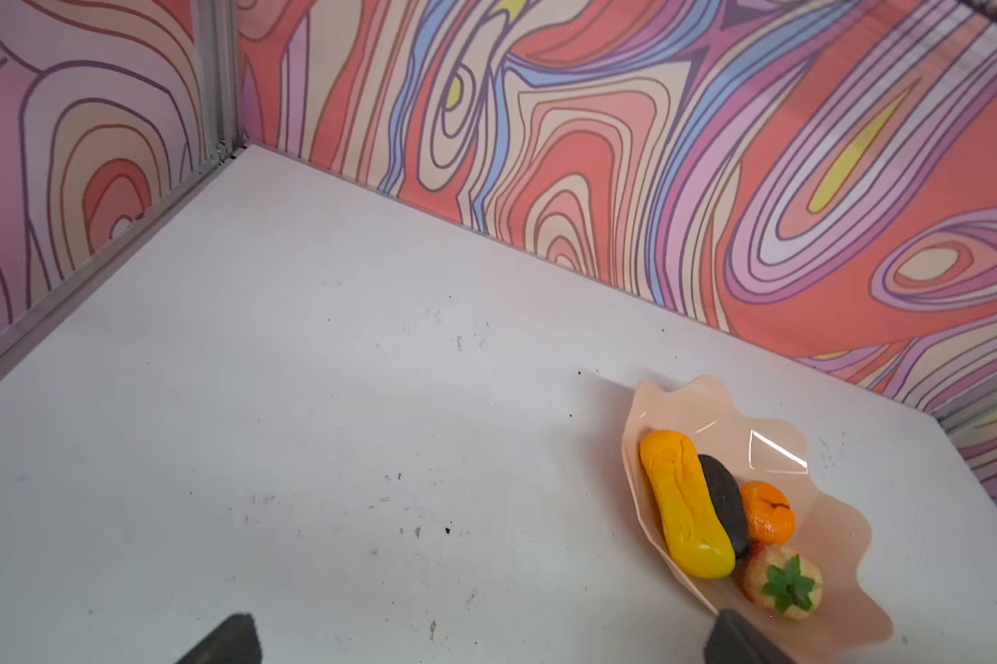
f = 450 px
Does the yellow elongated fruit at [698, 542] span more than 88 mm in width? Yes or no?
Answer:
no
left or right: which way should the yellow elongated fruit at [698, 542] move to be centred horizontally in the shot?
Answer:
left
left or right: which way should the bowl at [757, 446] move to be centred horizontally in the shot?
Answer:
left
